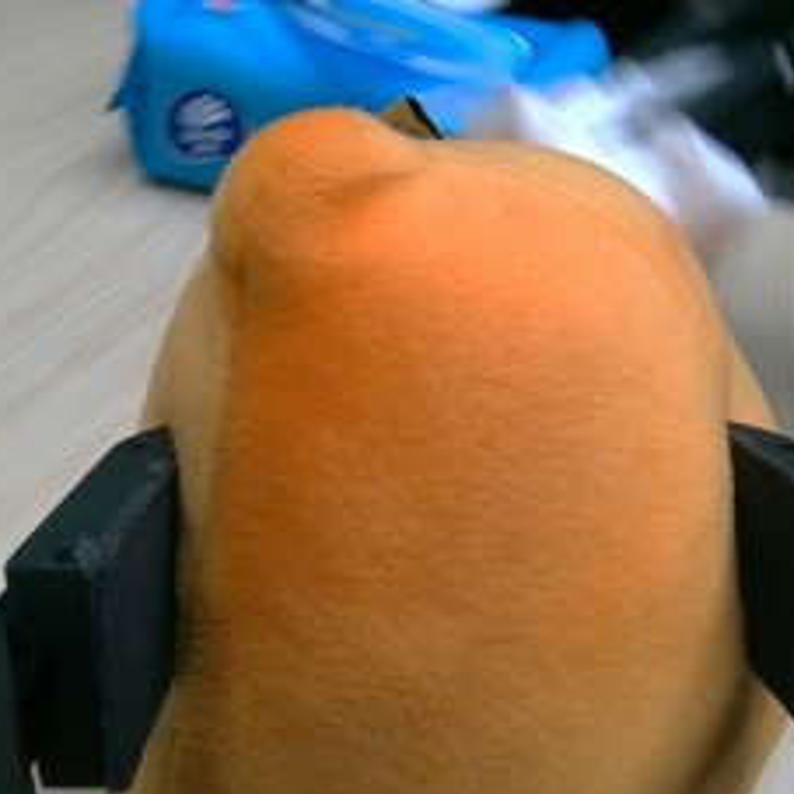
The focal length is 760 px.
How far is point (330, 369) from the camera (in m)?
0.08
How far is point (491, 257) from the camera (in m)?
0.08
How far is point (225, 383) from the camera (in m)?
0.08
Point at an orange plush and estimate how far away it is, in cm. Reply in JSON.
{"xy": [449, 491], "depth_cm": 7.4}
